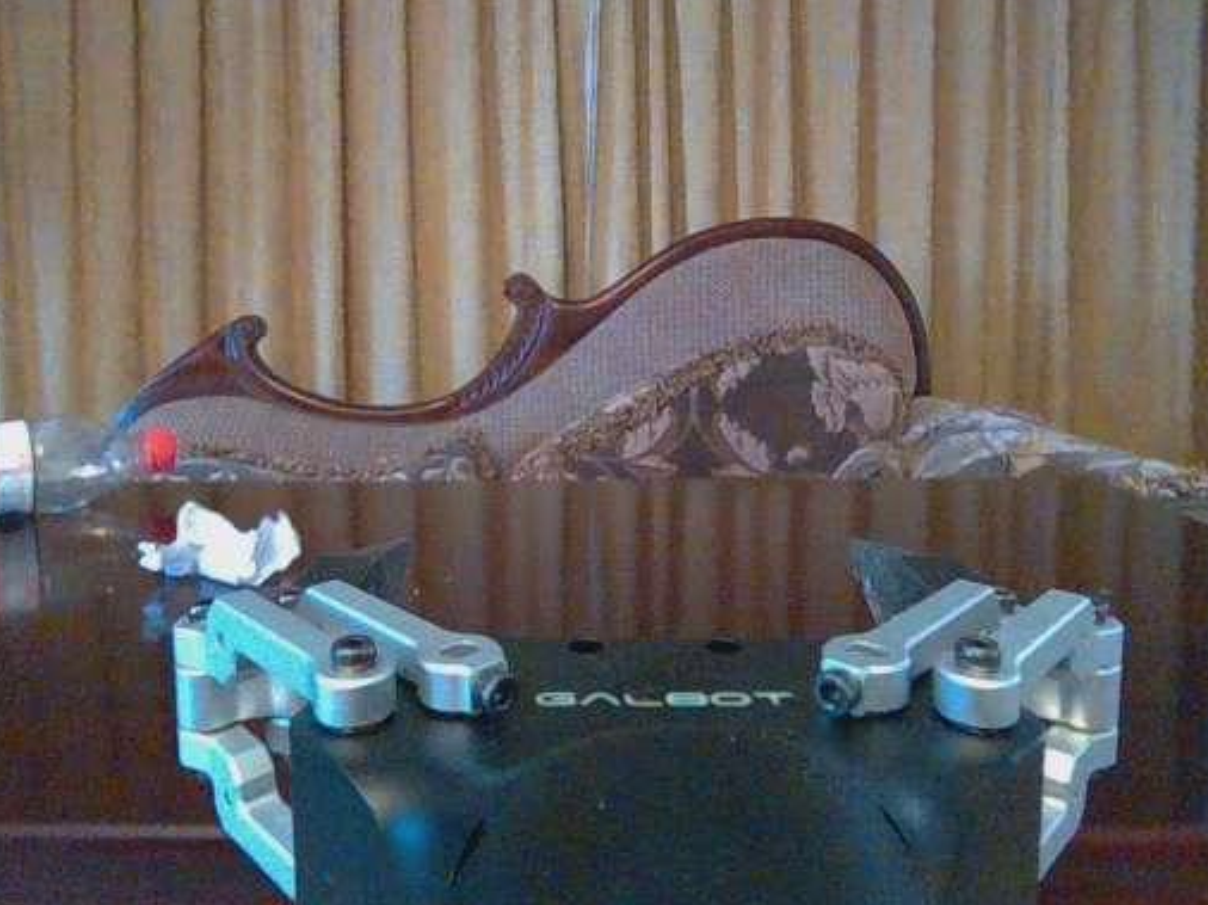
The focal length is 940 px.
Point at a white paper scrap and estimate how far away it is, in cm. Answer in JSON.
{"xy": [211, 550], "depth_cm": 47.3}
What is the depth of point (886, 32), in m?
2.388
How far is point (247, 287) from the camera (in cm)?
239.3
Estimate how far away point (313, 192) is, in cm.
237.6
